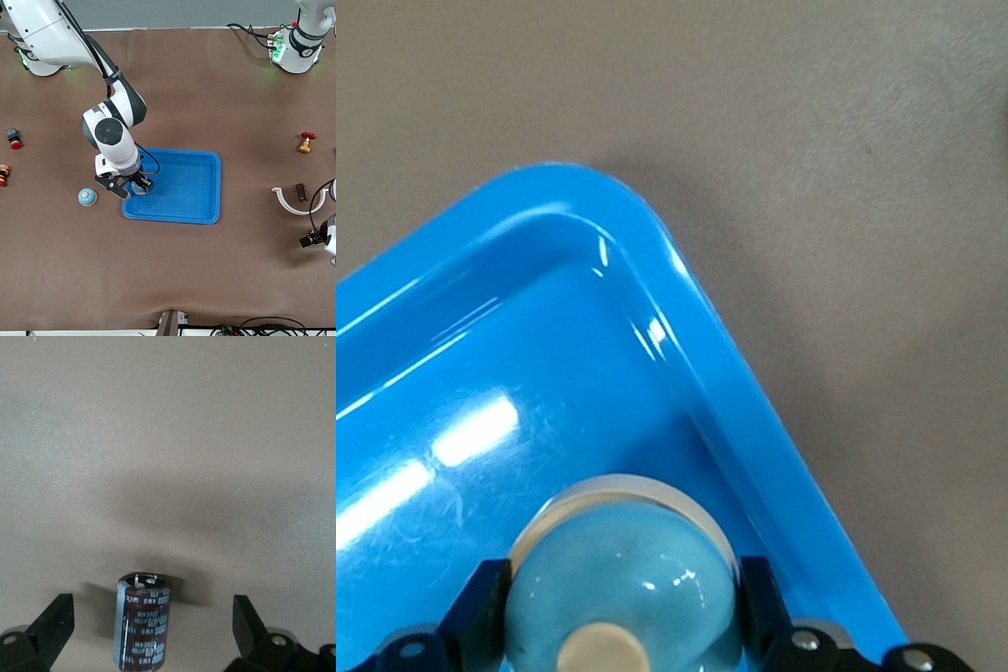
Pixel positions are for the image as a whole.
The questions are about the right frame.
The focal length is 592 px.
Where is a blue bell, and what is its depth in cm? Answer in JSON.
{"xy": [621, 598], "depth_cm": 12.7}
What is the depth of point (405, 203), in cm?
19.5
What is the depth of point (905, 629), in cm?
19.0
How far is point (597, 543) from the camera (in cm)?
13.4
